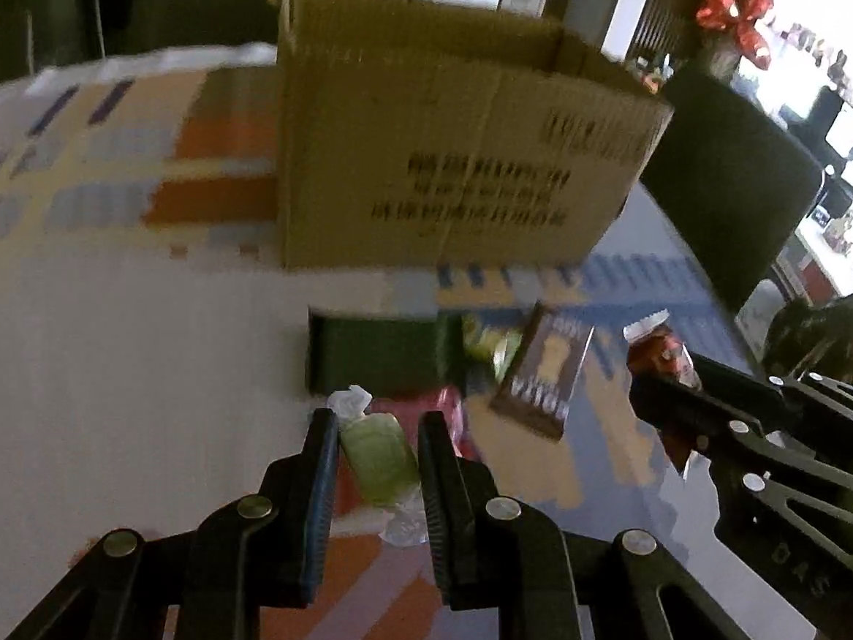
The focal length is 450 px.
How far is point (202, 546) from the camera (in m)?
0.062
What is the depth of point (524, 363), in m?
0.257
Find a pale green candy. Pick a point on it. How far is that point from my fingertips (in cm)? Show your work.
Where the fingertips would meet: at (376, 426), depth: about 13.1 cm
Pale green candy: at (384, 468), depth: about 11.4 cm
Ahead = object depth - fingertip depth = 11.4 - 13.1 = -1.7 cm
Right of the fingertips: about 0.2 cm
Down from the fingertips: about 0.8 cm
Distance = sqrt(ahead^2 + right^2 + down^2) = sqrt((-1.7)^2 + 0.2^2 + 0.8^2) = 1.9 cm
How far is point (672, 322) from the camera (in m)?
0.309
